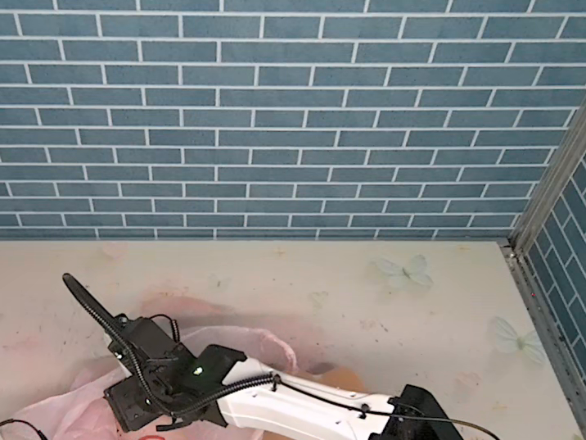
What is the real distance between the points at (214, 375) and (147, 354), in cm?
8.3
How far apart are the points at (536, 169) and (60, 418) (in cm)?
97.1
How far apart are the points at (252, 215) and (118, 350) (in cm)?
60.3
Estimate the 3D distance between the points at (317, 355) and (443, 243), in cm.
40.5
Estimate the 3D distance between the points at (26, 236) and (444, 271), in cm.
86.5
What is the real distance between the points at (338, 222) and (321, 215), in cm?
4.5
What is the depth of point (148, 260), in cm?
121.9
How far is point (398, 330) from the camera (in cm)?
110.9
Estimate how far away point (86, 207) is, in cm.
121.3
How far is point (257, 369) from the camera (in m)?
0.643
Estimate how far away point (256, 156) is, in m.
1.110
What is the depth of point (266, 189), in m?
1.172
